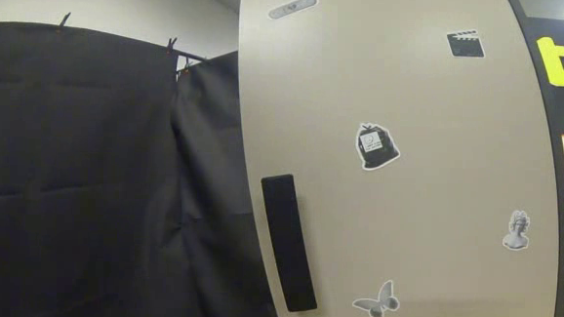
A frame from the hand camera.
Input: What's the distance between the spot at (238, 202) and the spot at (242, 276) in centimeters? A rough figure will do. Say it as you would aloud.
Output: twenty-eight centimetres
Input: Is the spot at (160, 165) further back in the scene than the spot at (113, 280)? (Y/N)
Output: Y
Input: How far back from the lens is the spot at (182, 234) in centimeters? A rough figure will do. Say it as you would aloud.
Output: one hundred nine centimetres
